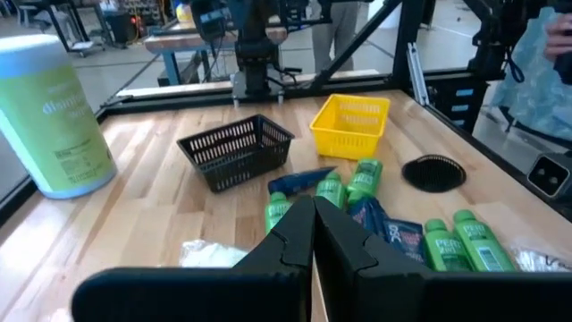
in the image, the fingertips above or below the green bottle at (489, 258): above
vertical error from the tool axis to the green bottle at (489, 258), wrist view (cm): down 12.7
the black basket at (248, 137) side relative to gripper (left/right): left
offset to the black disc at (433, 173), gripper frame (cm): right 20.7, down 10.6, forward 30.3
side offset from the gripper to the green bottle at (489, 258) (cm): right 18.5
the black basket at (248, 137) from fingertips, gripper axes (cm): left 8.2, down 7.8, forward 41.0
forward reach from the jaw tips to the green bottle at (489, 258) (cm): 13.4
